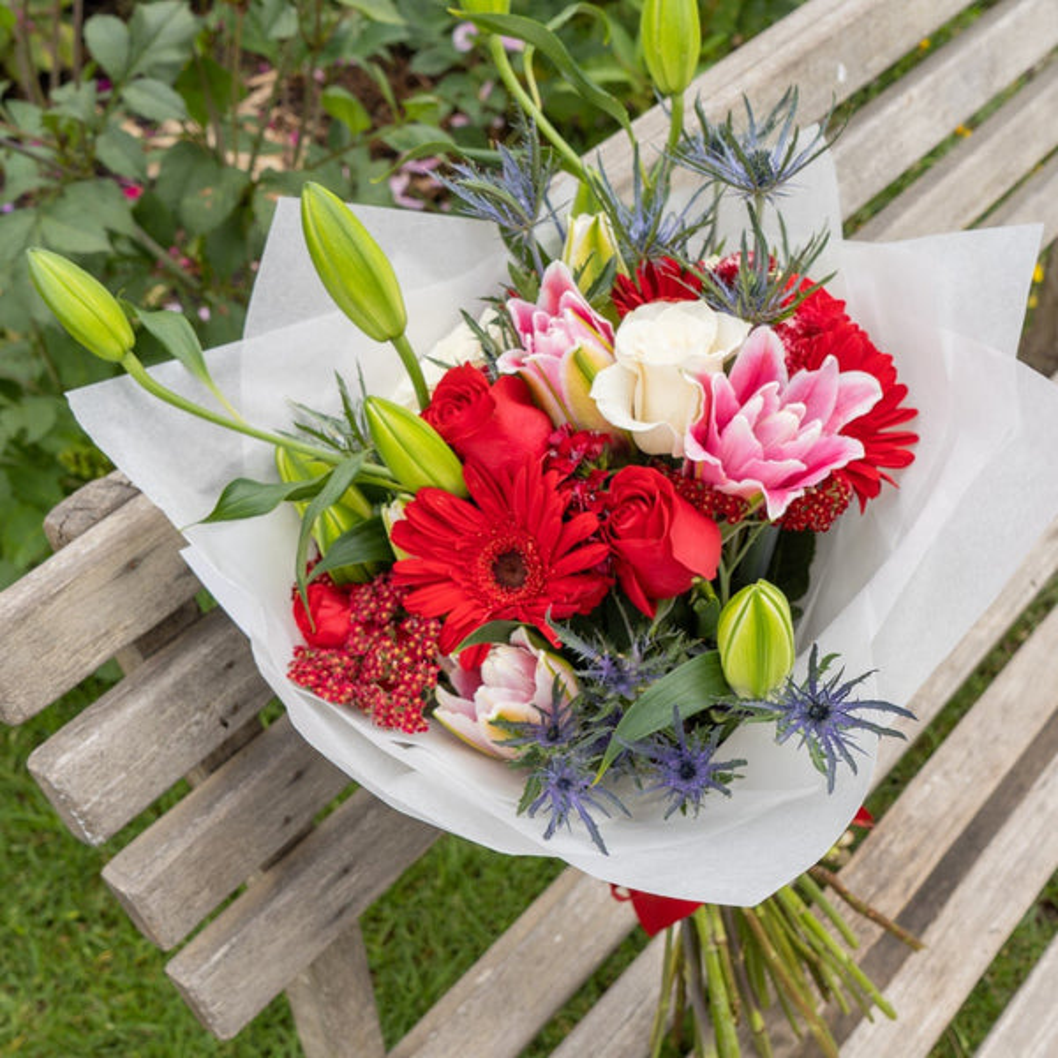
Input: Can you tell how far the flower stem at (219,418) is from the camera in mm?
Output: 867 mm
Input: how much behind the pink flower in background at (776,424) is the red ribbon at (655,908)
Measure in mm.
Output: 280 mm
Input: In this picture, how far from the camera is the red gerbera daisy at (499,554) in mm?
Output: 857 mm
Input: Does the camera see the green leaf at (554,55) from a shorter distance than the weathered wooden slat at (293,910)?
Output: yes
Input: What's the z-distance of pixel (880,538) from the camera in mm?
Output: 933 mm
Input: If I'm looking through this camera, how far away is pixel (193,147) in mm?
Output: 1516 mm
